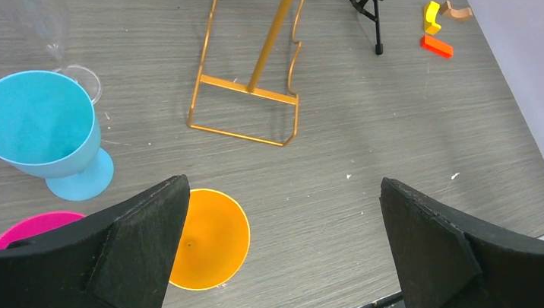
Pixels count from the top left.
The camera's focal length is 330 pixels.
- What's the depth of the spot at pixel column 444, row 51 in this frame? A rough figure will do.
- 70 cm
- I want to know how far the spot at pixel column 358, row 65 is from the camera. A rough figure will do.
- 62 cm
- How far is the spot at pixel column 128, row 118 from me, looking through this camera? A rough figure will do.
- 46 cm
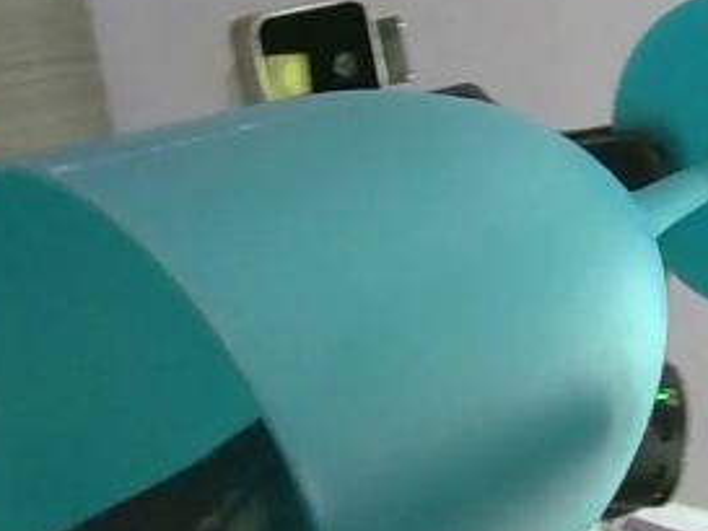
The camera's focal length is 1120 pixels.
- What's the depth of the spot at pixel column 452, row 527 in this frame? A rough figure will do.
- 13 cm
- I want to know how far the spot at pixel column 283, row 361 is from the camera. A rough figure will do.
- 11 cm
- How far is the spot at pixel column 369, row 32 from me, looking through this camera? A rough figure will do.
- 38 cm
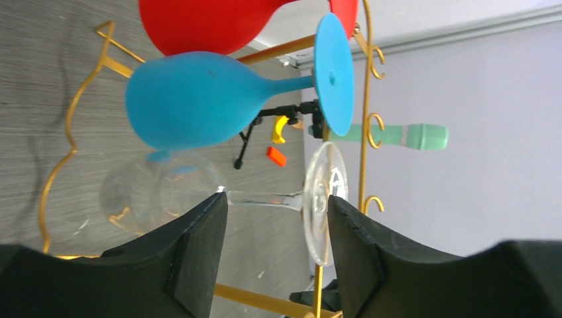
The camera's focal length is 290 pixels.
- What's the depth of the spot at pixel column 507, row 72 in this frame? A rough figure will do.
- 70 cm
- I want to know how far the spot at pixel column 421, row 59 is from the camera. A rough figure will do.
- 79 cm
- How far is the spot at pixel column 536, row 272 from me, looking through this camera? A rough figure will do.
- 3 cm
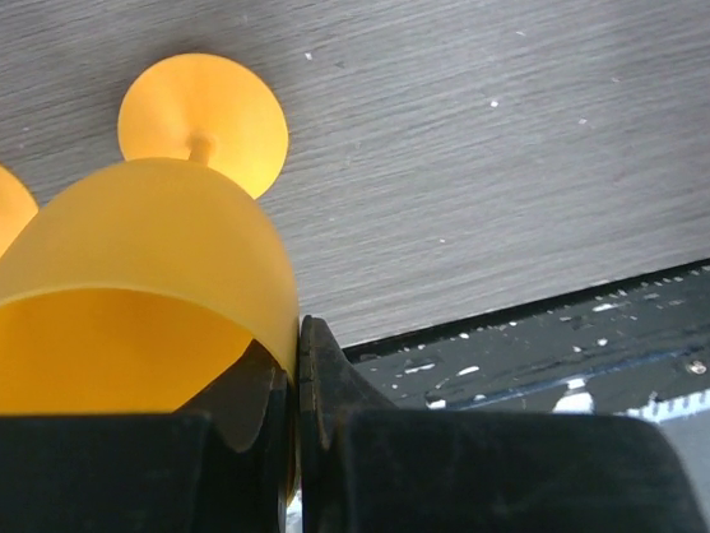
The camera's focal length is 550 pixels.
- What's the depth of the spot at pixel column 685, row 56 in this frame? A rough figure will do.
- 28 cm
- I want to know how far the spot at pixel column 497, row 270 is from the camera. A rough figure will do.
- 33 cm
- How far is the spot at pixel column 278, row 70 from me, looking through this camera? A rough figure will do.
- 25 cm
